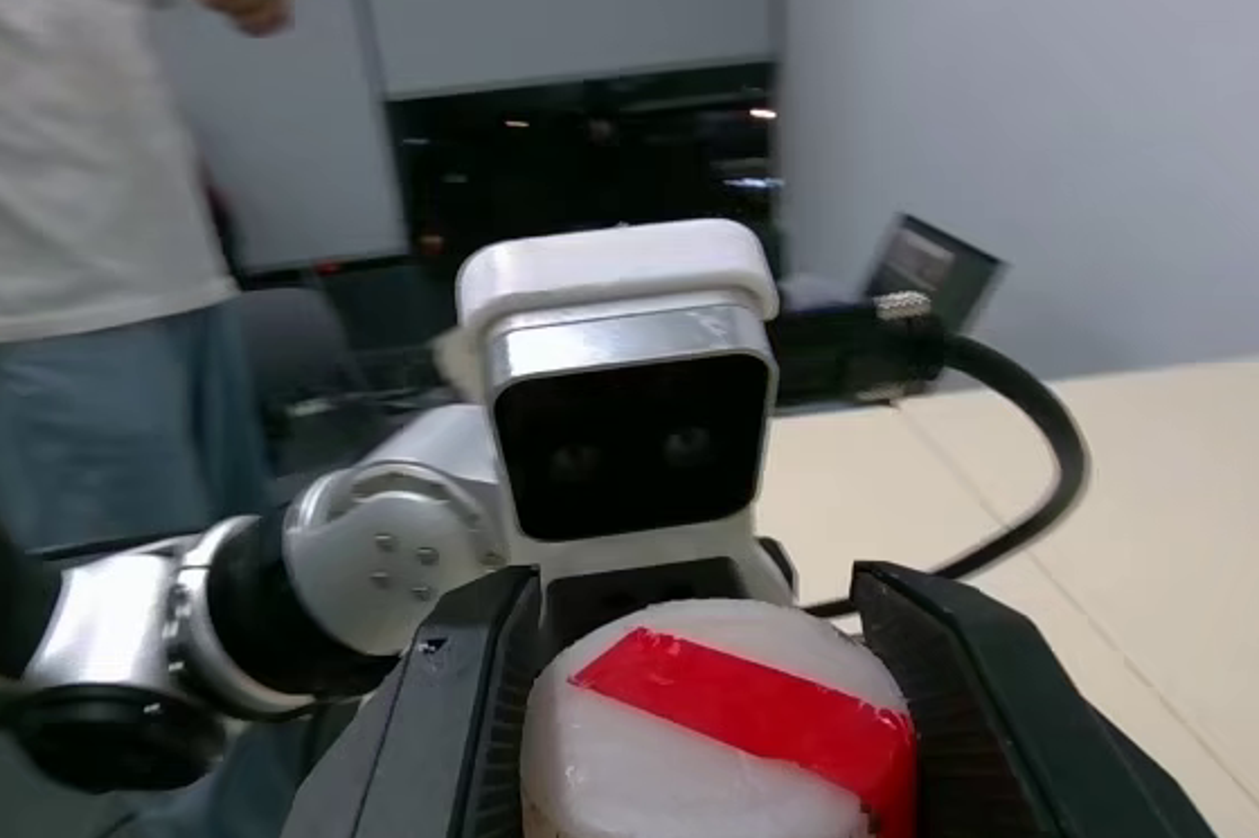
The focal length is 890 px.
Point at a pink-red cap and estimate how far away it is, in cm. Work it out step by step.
Position in the image: (715, 791)
Edges: (525, 828), (914, 816)
Apparent span = √((914 − 525)² + (828 − 816)²) = 389 px
Actual span ≈ 3.5 cm
Depth = focal length × actual span / apparent span = 890 × 3.5 / 389 = 8.0 cm
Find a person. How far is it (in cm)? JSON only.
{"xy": [55, 167], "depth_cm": 85.5}
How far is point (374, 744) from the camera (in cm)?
7.0
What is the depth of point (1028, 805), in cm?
6.3
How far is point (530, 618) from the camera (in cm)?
9.5
